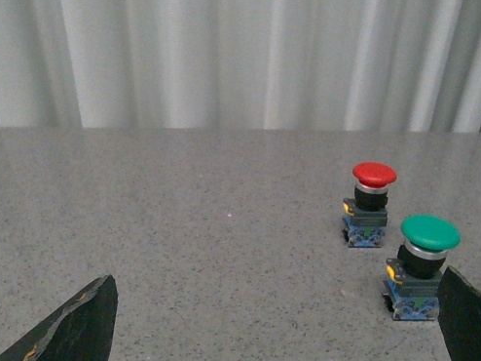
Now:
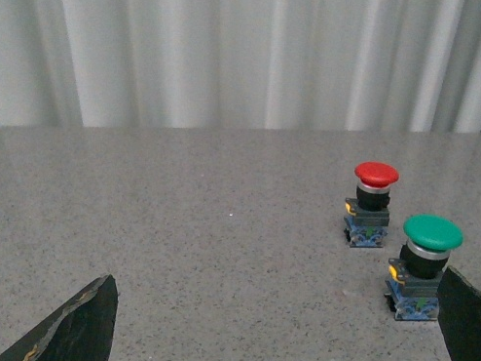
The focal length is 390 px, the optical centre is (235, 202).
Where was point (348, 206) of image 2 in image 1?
[346, 206]
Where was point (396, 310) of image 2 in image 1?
[394, 310]
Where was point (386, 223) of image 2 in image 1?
[384, 224]
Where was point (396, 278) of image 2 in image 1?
[394, 278]
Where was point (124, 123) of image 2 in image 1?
[123, 124]
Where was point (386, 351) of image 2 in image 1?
[383, 351]
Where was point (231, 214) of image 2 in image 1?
[229, 214]
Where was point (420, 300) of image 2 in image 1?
[417, 300]
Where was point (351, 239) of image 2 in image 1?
[349, 239]
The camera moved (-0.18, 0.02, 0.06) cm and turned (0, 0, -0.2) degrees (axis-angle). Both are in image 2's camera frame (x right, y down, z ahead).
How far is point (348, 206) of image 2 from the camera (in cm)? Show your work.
Match in image 1: (346, 206)
Lens distortion: small
Without the rotation = (346, 206) rotated by (0, 0, 0.2) degrees = (346, 206)
Parallax in x = 346 − 348 = -2 px, too small to triangulate
Depth ≈ 37.1 cm
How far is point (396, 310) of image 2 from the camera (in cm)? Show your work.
Match in image 1: (394, 310)
Lens distortion: small
Without the rotation = (394, 310) rotated by (0, 0, 0.2) degrees = (394, 311)
Parallax in x = 394 − 396 = -2 px, too small to triangulate
Depth ≈ 28.9 cm
